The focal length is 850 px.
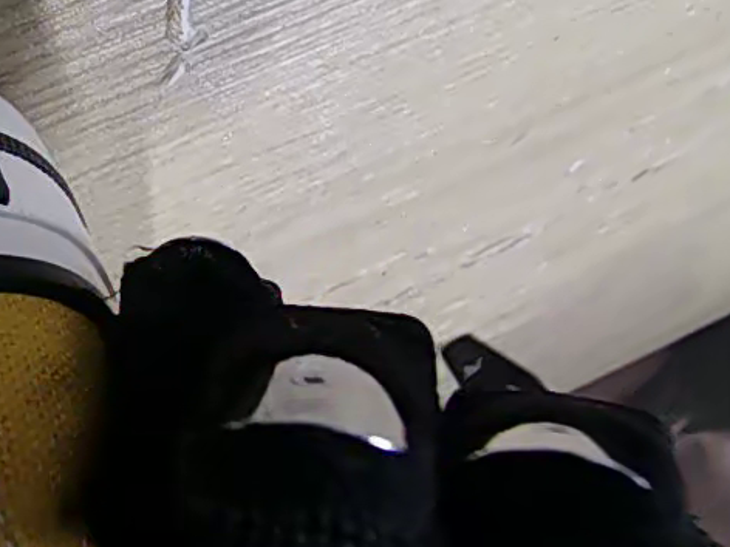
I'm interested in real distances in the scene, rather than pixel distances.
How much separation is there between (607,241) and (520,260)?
0.052 metres

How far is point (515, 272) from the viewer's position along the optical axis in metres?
0.326

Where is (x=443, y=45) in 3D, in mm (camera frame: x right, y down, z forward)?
(13, -41, 159)

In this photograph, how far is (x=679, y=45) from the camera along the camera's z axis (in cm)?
22.1

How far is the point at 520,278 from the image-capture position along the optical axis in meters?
0.337

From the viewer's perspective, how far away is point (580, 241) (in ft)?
1.099

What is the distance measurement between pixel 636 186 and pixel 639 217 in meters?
0.039

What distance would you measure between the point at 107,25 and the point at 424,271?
178 millimetres

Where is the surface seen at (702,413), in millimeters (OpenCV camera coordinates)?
(220, 94, 676)

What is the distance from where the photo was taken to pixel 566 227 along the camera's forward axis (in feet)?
1.016

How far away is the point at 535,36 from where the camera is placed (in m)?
0.177

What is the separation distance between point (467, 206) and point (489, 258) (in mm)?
57

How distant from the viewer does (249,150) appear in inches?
6.11

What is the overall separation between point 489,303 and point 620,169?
0.081 m

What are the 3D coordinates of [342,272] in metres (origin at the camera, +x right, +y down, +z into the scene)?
(-0.007, 0.000, 0.237)

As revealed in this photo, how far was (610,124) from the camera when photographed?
0.800ft

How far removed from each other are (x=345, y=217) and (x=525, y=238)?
105 mm

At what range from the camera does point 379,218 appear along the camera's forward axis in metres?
0.217
